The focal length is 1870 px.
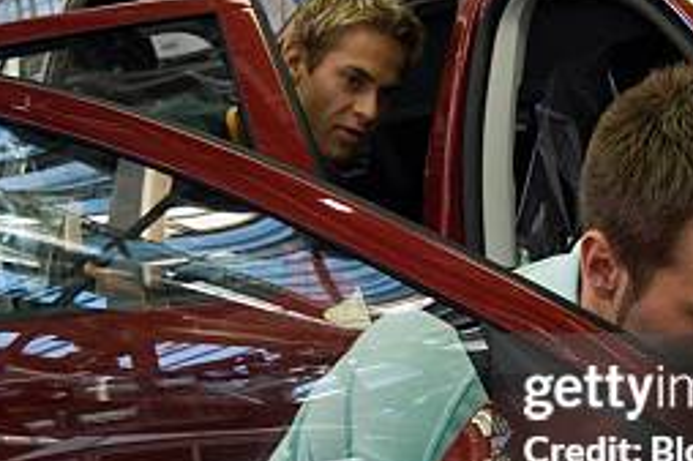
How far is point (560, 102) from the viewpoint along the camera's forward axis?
3019 millimetres

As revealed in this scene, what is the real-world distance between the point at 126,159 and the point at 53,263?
0.17 meters

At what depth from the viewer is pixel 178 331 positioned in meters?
1.72

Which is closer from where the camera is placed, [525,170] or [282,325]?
[282,325]

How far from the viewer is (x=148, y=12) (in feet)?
9.70

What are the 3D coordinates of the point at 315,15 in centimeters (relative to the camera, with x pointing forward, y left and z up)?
(314, 5, 36)

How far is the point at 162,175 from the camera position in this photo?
1.71 metres

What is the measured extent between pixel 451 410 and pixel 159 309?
0.31 meters

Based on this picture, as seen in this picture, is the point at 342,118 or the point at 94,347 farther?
the point at 342,118

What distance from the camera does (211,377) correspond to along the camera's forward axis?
1.68m

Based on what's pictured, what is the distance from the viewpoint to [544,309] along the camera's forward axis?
160 centimetres

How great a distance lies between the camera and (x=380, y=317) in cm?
165

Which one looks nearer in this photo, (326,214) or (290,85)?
(326,214)

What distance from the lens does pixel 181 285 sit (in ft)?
5.78

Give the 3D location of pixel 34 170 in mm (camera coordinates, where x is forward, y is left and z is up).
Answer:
(1813, 303, 58)

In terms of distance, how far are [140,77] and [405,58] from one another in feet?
1.48

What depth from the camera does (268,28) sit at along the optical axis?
2949 millimetres

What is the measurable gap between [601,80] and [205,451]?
59.4 inches

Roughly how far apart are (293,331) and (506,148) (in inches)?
51.8

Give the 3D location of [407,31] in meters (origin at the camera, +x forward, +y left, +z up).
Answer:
(3.12, -0.10, 0.33)

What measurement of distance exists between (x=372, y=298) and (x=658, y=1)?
2.47 ft
